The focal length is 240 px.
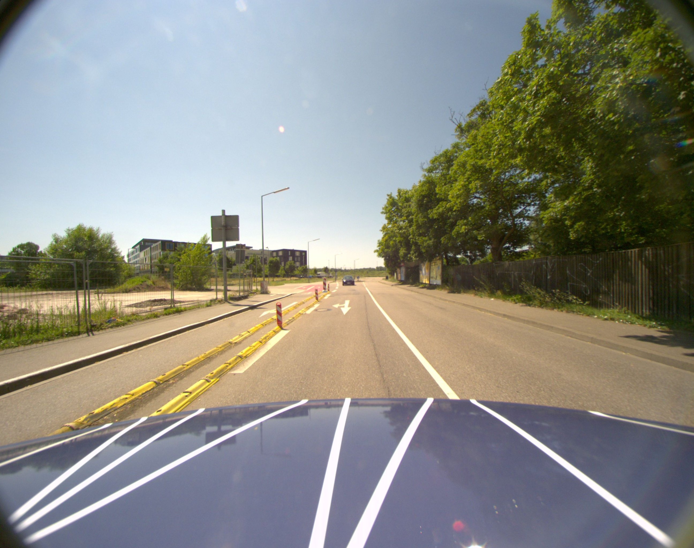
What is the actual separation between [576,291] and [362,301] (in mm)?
9365

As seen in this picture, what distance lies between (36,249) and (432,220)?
53.4 metres

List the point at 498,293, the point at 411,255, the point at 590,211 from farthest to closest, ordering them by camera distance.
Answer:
the point at 411,255 > the point at 498,293 > the point at 590,211

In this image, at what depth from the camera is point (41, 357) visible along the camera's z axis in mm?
5106

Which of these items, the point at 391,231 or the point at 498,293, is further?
the point at 391,231

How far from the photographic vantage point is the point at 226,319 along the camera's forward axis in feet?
31.8

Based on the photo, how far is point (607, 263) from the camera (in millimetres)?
7478

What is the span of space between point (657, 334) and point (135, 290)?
34.4 m

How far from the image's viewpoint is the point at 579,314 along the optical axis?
7.63 m

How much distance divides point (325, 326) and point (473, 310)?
21.3 ft

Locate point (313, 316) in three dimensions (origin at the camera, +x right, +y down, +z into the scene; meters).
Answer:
(-1.39, 1.59, 9.82)

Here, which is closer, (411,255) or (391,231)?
(411,255)

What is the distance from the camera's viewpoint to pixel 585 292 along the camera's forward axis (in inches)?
323

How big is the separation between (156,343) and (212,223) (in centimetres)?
925

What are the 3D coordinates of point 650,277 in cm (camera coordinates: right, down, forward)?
(791, 2, 638)

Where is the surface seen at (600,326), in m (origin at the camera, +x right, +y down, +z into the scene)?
(7.04, 1.38, 6.82)

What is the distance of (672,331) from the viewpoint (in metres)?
5.57

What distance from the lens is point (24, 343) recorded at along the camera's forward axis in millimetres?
5514

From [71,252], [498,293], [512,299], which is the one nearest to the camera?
[512,299]

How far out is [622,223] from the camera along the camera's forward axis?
550 centimetres

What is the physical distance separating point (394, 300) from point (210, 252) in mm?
24214

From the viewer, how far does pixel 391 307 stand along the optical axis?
12.0 meters
